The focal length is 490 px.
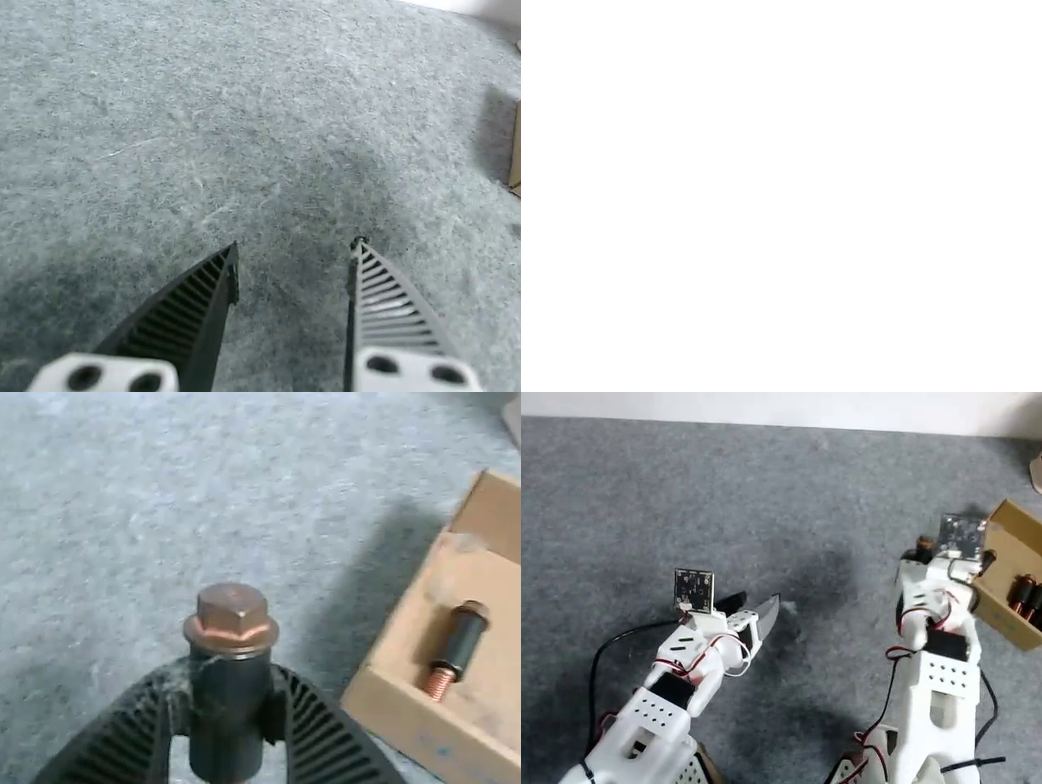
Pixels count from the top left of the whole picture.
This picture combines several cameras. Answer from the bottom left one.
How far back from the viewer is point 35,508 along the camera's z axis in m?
0.30

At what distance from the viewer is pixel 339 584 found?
0.28 m

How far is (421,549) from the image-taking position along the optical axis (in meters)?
0.30

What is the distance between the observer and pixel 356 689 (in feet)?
0.73

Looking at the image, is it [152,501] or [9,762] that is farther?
[152,501]

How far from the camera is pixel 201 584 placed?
0.28 metres

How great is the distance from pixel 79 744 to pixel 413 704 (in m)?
0.15

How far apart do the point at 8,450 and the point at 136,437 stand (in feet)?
0.27

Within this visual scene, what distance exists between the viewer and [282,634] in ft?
0.87

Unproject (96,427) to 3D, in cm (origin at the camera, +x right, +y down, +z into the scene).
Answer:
(-11.4, -11.2, 34.1)

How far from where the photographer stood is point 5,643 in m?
0.25

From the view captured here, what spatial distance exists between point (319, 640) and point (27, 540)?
176mm

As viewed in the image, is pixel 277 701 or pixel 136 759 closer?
pixel 136 759

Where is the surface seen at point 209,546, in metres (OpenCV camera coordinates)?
(-0.031, -0.025, 0.293)

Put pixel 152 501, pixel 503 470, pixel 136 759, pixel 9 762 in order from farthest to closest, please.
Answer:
1. pixel 503 470
2. pixel 152 501
3. pixel 9 762
4. pixel 136 759

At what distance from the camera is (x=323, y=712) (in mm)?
107

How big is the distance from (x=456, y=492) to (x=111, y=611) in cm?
23.9
